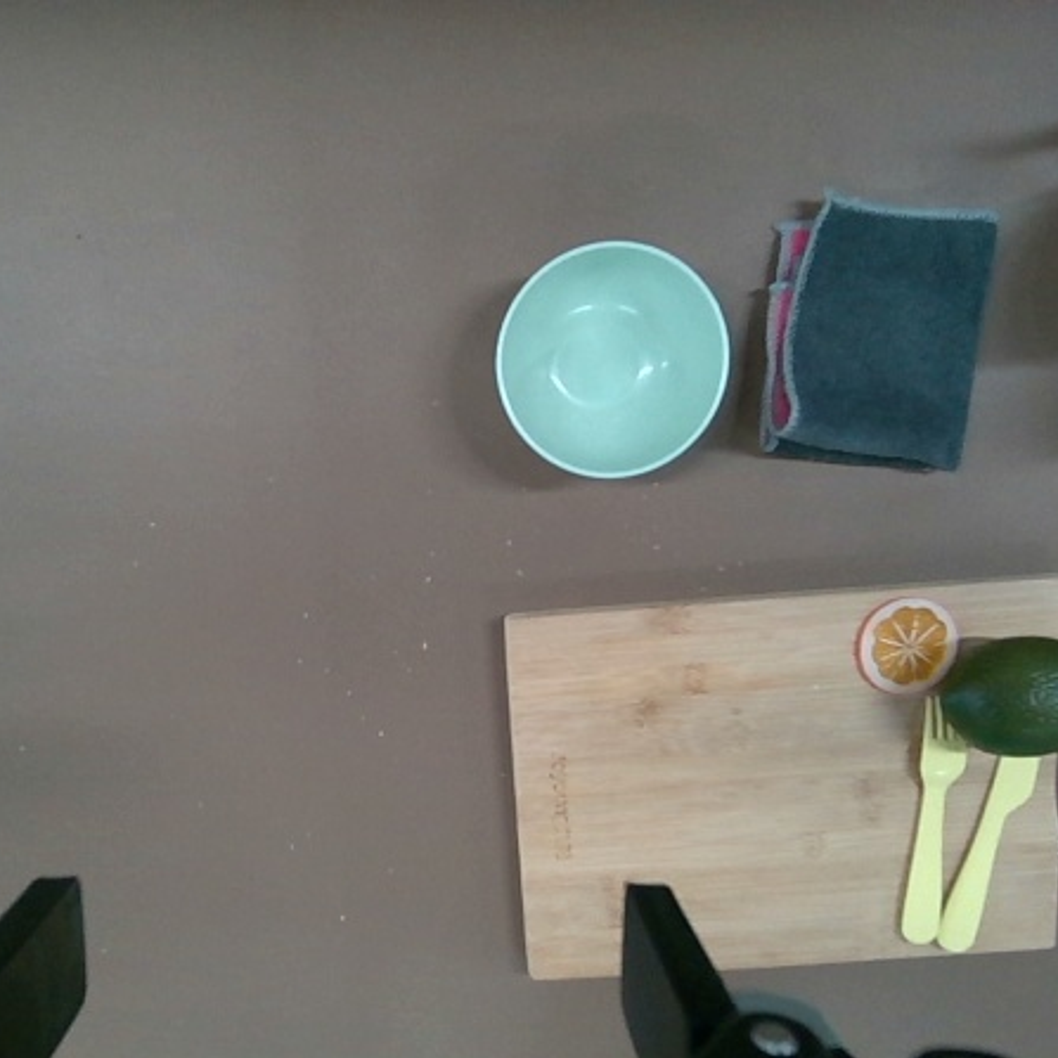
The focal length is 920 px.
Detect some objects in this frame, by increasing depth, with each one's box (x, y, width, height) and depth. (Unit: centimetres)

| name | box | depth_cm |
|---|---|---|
| folded dark teal cloth | [760, 194, 239, 277] | 49.5 |
| mint green bowl | [497, 241, 232, 237] | 51.0 |
| orange slice | [857, 596, 102, 97] | 53.0 |
| yellow fork | [902, 698, 66, 246] | 53.6 |
| yellow knife | [937, 757, 104, 194] | 54.3 |

